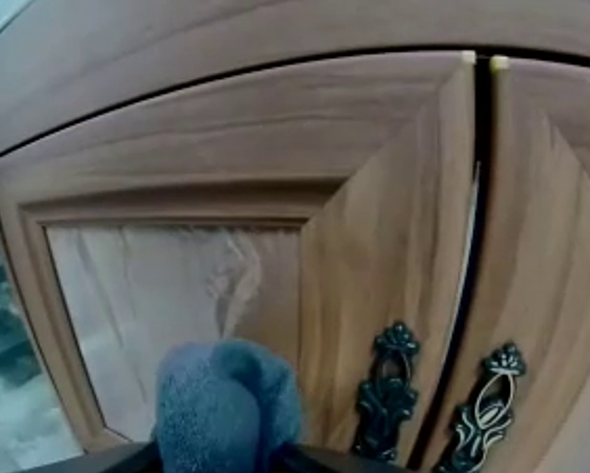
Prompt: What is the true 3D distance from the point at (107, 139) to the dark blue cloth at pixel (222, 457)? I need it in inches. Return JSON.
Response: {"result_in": 5.1}

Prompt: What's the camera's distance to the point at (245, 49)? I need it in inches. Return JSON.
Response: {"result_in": 3.7}

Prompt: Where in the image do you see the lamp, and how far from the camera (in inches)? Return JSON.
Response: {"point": null, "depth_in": null}

